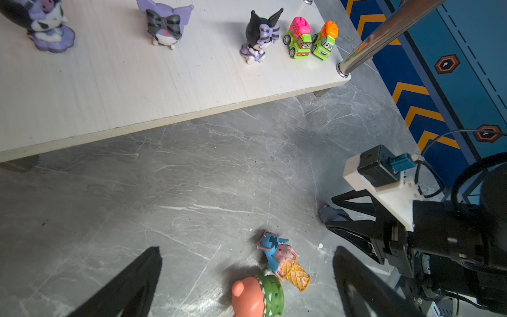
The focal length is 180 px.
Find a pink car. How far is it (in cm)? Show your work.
Position in the image: (299, 38)
Endpoints: (285, 34), (313, 41)
Size in pixels = √((313 − 285)² + (41 − 34)²) = 29 px
True size ≈ 4.5 cm
Depth = focal length × true size ÷ size in pixels = 180 × 4.5 ÷ 29 = 27.9 cm
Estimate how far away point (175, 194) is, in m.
0.23
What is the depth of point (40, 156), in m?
0.18
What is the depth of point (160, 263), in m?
0.10
